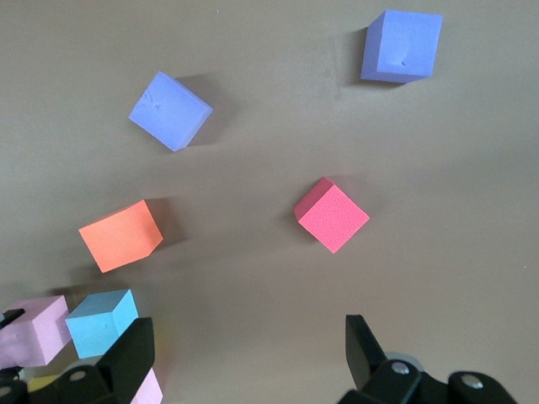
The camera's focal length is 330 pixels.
Projected onto the approach axis, the distance from the fingertips to the orange block at (120, 236) comes to 218 mm.
To line up with the orange block at (120, 236), the gripper must shift left.
